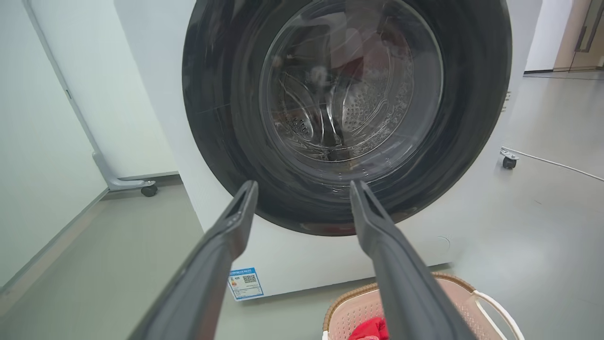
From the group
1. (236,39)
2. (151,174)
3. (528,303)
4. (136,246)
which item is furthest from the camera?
(151,174)

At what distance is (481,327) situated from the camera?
1.272ft

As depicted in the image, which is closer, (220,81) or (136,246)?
(220,81)

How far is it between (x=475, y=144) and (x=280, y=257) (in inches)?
17.55

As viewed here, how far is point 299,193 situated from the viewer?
0.418 meters

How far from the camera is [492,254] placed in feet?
2.230

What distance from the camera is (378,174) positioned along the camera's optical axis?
0.439 m

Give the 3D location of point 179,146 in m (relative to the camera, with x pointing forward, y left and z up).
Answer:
(0.370, 0.201, 0.057)

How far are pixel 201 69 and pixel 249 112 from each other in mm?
85

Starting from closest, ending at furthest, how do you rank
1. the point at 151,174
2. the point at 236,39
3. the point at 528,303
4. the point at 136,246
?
the point at 236,39 < the point at 528,303 < the point at 136,246 < the point at 151,174

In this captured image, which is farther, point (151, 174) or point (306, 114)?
point (151, 174)

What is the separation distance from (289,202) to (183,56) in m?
0.270

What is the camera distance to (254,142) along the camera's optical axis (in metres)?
0.370

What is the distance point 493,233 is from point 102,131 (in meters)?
1.649

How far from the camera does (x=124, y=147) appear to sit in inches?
42.77

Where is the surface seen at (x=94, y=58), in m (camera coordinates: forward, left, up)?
(0.865, 0.833, 0.489)

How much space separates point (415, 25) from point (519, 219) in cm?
85.2

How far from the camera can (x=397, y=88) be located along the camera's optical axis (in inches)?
15.66

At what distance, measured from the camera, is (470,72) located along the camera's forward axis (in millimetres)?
351

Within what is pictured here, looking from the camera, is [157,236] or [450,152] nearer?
[450,152]

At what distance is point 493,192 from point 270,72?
1.035 meters

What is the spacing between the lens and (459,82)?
14.30 inches

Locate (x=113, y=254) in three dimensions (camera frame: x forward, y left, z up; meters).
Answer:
(0.815, 0.698, -0.268)
